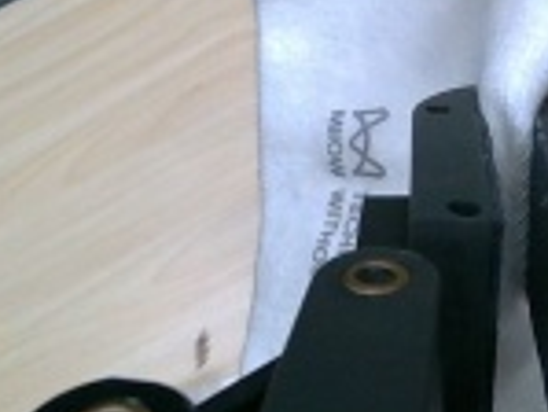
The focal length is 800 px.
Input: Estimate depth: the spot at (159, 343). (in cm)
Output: 37.3 cm.
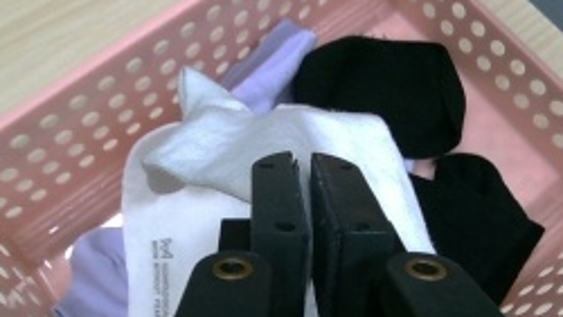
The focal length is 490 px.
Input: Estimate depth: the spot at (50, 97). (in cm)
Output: 20.4 cm.
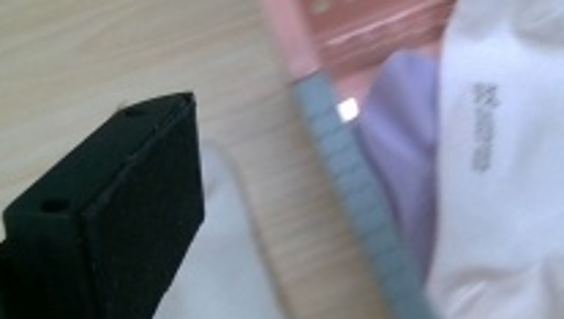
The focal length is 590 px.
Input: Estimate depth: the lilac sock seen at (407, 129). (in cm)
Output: 23.8 cm.
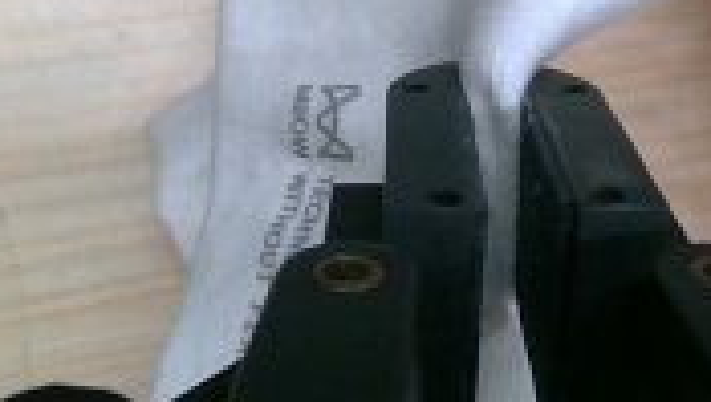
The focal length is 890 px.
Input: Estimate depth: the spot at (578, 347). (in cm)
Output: 8.4 cm.
